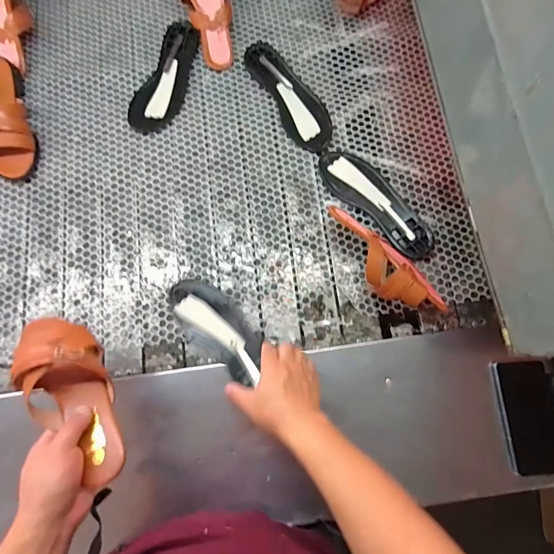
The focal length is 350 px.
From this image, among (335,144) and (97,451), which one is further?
(335,144)

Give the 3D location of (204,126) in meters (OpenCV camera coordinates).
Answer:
(-0.140, -0.288, 0.676)

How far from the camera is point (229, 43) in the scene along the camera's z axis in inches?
27.79

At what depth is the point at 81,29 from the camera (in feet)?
2.408

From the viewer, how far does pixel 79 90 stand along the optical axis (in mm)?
694

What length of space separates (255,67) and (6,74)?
475 millimetres

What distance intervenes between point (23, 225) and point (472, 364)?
80.2 centimetres

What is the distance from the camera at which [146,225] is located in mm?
631

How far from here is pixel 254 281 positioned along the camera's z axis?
0.615 m

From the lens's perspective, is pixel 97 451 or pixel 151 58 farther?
pixel 151 58

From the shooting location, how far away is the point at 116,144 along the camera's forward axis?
0.670 meters

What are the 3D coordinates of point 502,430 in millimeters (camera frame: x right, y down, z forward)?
(342, 232, 534)

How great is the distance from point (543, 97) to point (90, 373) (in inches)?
22.52

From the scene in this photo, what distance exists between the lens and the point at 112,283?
60.8 centimetres

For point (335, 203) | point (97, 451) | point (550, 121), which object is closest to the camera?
point (550, 121)

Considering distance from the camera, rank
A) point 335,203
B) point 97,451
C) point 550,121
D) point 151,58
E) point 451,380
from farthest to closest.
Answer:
point 151,58 > point 335,203 > point 451,380 > point 97,451 > point 550,121

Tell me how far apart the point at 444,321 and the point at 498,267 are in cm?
18.2

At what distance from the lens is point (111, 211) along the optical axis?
0.637 m

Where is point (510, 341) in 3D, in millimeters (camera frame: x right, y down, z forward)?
(289, 80, 437)

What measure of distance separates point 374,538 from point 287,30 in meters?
0.856

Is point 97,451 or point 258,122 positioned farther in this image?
point 258,122

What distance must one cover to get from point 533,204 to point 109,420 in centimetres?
53.0

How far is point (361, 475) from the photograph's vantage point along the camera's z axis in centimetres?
37.1
